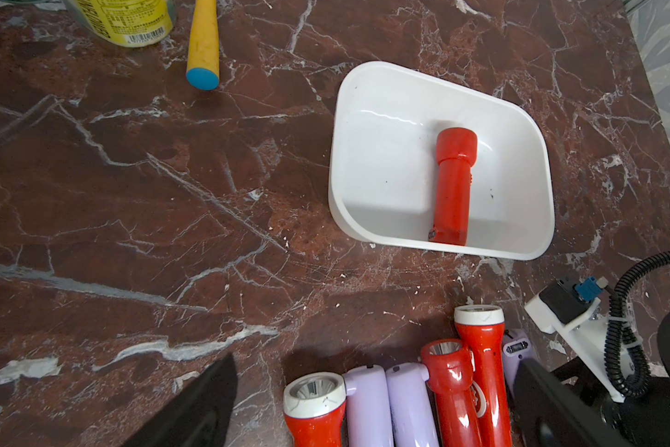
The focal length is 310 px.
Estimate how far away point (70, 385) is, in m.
0.214
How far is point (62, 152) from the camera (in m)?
0.243
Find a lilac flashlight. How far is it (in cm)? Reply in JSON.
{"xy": [368, 413], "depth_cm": 24.8}
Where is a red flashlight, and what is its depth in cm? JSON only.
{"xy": [445, 355], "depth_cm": 27.8}
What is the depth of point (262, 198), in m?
0.291
